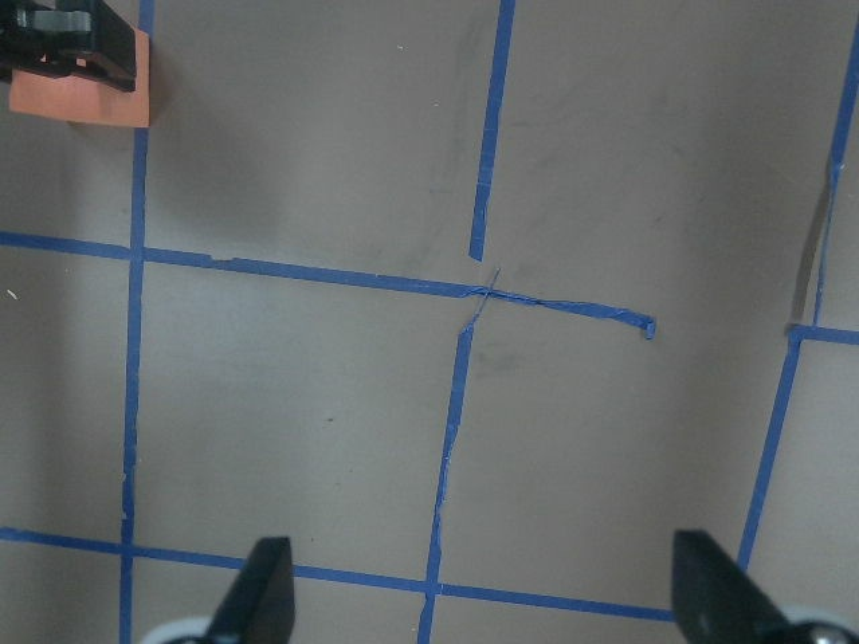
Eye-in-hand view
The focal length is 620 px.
What's the left/right, up/down, in/out move that gets the jaws onto the orange block seen at (75,99)?
A: right 0.23 m, down 0.17 m and forward 0.23 m
B: left 0.23 m, down 0.17 m and forward 0.23 m
C: right 0.23 m, up 0.17 m and forward 0.23 m
D: left 0.23 m, up 0.17 m and forward 0.23 m
Answer: D
